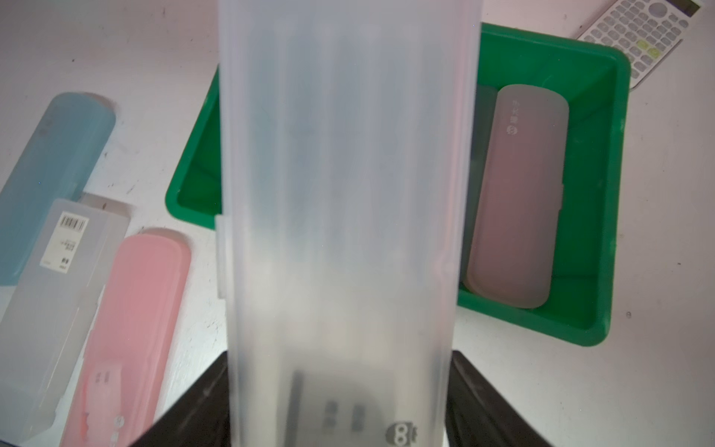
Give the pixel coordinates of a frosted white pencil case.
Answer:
(340, 186)

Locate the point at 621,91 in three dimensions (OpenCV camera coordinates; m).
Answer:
(0.244, -0.111, 0.224)

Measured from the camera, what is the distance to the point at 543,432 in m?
0.23

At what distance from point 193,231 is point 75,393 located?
17.5 cm

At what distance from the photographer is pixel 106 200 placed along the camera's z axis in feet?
0.95

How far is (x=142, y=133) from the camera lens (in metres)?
0.30

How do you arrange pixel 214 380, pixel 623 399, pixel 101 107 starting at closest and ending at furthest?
pixel 214 380, pixel 623 399, pixel 101 107

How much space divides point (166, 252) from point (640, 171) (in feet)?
1.70

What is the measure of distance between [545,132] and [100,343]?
483mm

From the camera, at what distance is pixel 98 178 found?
29.6 centimetres

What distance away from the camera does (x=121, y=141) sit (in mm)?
303

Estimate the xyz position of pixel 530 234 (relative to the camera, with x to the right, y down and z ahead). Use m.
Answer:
(0.168, 0.009, 0.232)

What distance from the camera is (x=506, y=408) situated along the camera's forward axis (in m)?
0.07

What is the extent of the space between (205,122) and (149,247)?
0.14 m

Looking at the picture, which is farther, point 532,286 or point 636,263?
point 636,263

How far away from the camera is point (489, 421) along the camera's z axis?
0.07 metres

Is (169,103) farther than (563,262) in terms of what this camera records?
Yes

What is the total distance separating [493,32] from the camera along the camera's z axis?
0.797 feet
